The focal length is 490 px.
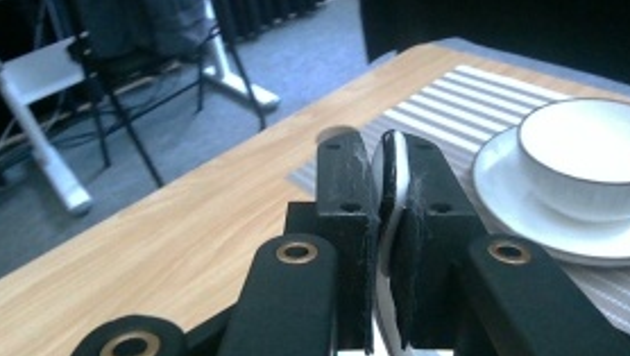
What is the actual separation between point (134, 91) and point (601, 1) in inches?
70.69

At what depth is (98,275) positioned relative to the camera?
449 mm

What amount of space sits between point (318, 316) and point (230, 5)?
7.833ft

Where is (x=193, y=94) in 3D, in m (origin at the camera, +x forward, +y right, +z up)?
(2.058, -0.505, 0.351)

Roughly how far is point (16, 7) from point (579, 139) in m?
1.925

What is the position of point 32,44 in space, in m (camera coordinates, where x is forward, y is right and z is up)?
(1.818, -1.041, 0.495)

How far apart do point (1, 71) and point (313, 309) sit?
1.813 metres

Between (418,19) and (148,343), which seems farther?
(418,19)

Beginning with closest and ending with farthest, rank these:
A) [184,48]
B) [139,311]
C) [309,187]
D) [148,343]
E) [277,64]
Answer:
[148,343] → [139,311] → [309,187] → [184,48] → [277,64]

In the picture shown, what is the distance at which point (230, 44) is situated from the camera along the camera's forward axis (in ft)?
5.207

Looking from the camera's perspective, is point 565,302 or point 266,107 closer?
point 565,302

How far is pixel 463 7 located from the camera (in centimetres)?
160.4

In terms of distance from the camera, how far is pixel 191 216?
493 millimetres

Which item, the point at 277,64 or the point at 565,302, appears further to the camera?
the point at 277,64

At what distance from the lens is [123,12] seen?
1.252 metres

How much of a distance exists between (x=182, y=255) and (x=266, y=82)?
1.652 meters

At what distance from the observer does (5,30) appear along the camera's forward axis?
174.7cm

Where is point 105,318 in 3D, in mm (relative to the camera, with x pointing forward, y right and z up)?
(409, -170, -114)

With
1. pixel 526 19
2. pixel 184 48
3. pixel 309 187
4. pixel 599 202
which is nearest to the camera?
pixel 599 202

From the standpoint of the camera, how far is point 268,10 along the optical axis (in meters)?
2.415

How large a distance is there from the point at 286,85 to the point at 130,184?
2.393ft

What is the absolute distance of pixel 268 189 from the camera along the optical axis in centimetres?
50.5

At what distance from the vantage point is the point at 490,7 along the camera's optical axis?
1530 mm
